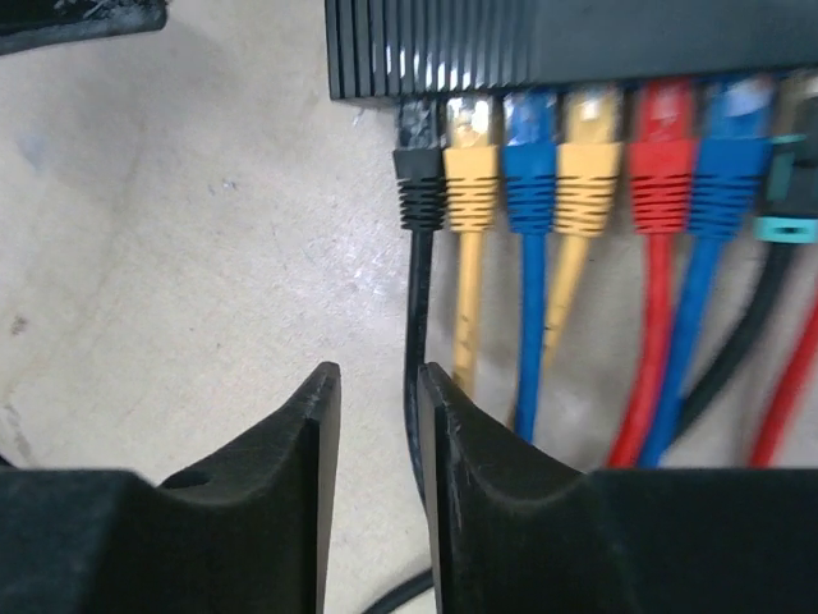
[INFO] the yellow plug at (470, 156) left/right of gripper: right
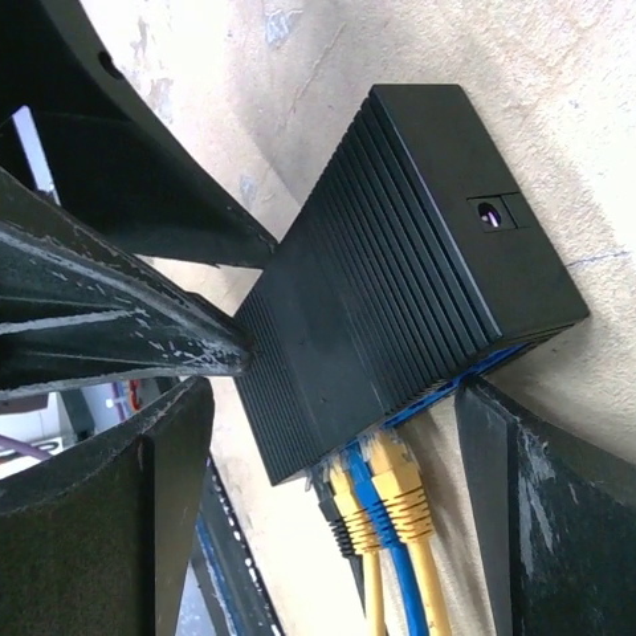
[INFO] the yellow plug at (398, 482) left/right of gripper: right
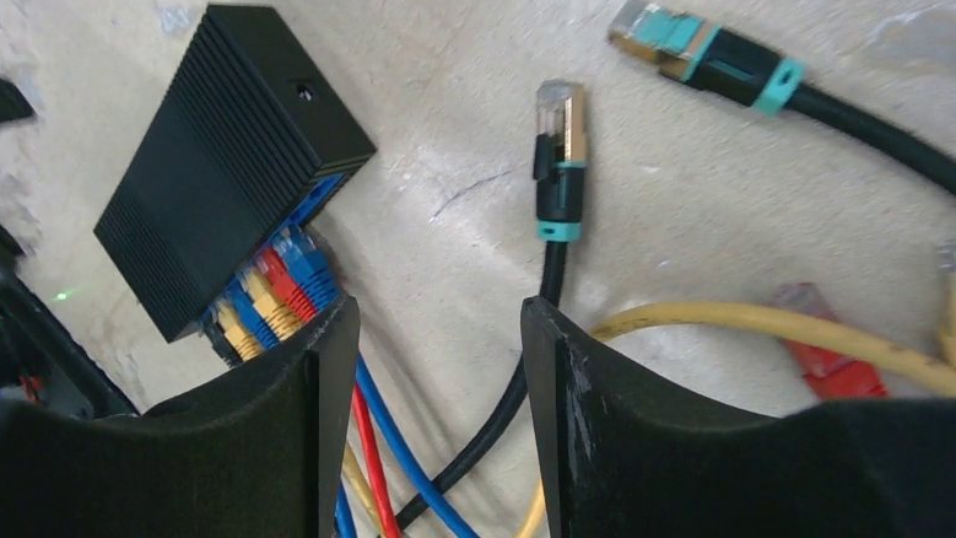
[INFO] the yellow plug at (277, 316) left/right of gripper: left
